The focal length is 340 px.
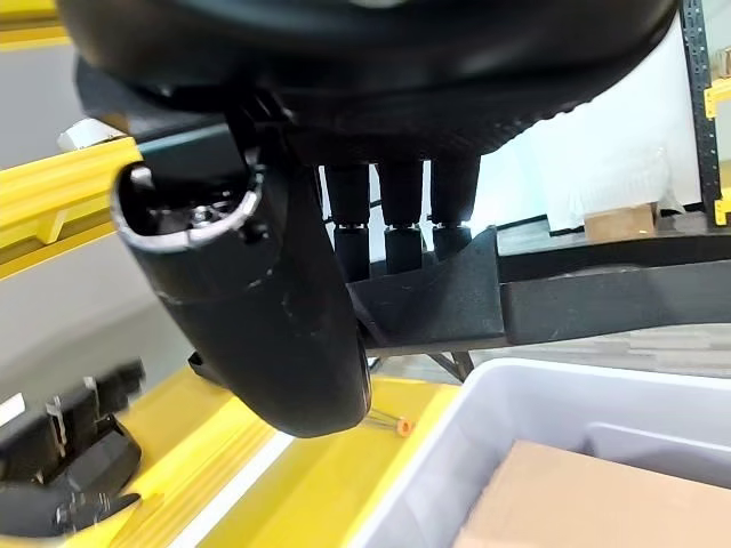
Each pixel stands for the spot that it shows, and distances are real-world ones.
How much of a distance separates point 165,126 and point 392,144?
0.036m

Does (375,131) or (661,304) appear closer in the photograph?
(375,131)

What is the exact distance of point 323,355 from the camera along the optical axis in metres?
0.068

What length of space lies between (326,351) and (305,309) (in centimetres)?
1.2

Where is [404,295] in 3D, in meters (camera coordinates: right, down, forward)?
(0.012, 0.003, 0.101)

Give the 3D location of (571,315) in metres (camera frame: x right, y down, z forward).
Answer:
(0.056, 0.009, 0.092)

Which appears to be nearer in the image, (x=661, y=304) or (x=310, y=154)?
(x=310, y=154)

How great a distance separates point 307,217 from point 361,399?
48 millimetres

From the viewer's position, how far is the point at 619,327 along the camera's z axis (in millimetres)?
92

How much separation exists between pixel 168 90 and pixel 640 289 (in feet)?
0.367

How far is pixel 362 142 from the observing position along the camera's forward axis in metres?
0.061

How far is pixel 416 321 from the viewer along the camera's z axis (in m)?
0.099

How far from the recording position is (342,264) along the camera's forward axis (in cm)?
12.3

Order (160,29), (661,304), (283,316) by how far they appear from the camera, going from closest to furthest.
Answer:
(160,29), (283,316), (661,304)

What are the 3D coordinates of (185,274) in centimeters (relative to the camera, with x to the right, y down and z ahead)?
(-2.7, -0.1, 5.1)

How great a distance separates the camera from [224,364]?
0.215 feet

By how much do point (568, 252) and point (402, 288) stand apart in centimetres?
6.0

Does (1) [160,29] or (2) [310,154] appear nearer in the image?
(1) [160,29]

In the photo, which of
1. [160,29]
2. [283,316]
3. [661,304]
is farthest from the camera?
[661,304]

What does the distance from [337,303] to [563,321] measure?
0.064 meters

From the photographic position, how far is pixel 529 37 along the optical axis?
0.141ft

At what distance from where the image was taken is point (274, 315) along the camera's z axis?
0.192 feet

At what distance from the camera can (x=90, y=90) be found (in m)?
0.046
